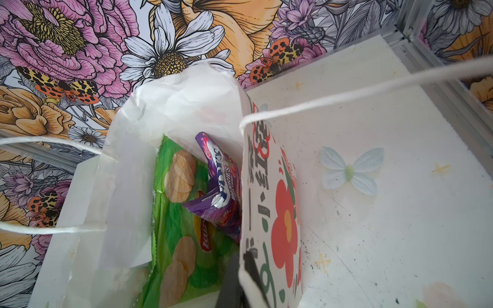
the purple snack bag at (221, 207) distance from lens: 20.9 centimetres
